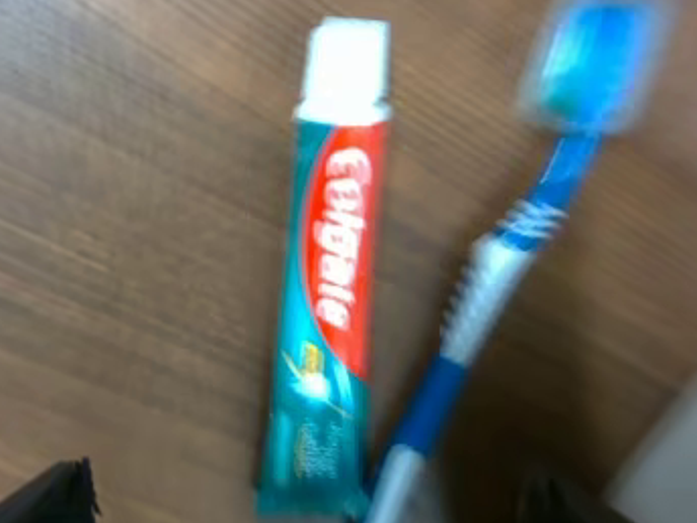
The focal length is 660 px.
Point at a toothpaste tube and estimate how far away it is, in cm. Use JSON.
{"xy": [313, 465], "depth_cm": 19.4}
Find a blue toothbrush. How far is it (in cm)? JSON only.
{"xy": [600, 39], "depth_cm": 16.5}
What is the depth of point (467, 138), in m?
0.187
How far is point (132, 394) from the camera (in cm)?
19.7
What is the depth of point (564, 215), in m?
0.196
